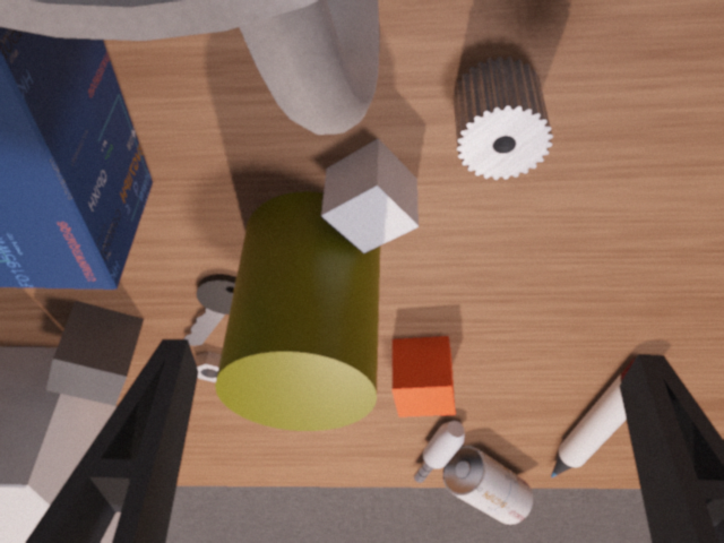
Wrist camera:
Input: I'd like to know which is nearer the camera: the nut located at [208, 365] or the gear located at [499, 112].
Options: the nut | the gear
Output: the gear
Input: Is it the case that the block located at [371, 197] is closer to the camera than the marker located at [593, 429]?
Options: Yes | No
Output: Yes
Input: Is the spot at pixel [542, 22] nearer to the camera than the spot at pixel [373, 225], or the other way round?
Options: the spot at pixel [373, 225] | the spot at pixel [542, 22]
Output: the spot at pixel [542, 22]
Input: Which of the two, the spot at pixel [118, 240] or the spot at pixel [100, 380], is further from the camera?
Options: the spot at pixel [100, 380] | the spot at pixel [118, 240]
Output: the spot at pixel [100, 380]
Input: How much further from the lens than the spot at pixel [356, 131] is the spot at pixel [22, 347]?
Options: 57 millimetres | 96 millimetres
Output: 96 millimetres
